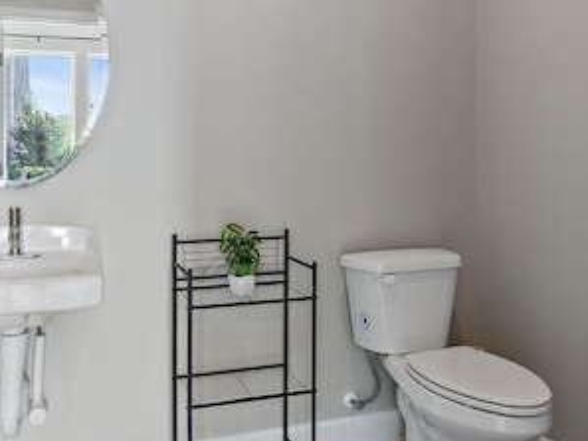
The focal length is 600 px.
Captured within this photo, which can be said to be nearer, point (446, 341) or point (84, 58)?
point (84, 58)

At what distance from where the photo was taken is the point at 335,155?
91.2 inches

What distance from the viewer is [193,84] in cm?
206

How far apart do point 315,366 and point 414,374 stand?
37cm

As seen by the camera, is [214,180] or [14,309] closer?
[14,309]

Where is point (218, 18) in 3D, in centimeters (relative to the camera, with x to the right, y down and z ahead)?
(-27, -72, 208)

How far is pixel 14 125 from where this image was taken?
6.12ft

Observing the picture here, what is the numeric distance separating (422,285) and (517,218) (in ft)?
1.64

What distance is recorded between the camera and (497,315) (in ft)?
8.23

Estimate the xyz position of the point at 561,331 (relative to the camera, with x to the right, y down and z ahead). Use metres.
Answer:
(0.93, 0.38, 2.22)

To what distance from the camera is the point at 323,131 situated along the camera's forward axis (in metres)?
2.29

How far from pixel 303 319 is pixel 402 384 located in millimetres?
449

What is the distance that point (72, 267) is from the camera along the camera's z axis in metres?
1.75

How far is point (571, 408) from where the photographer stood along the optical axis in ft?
7.20

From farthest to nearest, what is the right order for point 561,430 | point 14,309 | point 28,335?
point 561,430 → point 28,335 → point 14,309

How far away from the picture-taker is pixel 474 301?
8.59ft

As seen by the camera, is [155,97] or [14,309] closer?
[14,309]

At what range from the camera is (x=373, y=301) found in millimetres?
2198

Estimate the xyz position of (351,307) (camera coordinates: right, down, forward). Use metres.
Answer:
(0.21, 0.32, 2.31)

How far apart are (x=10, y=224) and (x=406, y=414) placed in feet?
4.93

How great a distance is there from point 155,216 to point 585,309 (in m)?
1.49

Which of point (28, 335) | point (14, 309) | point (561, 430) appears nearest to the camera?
point (14, 309)

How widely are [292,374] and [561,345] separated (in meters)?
0.97
